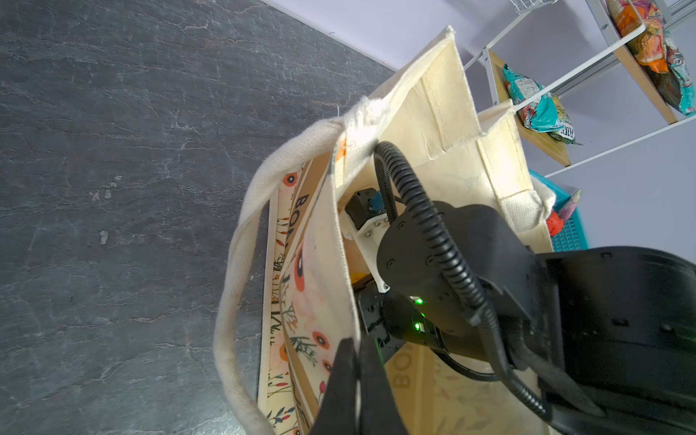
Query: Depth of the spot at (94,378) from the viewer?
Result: About 9.3 inches
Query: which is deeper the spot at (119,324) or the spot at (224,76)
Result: The spot at (224,76)
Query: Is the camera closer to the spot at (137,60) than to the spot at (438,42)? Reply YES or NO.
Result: NO
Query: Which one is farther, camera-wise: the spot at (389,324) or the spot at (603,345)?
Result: The spot at (389,324)
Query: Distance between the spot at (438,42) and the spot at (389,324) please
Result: About 7.9 inches
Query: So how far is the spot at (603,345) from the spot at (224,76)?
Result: About 20.1 inches
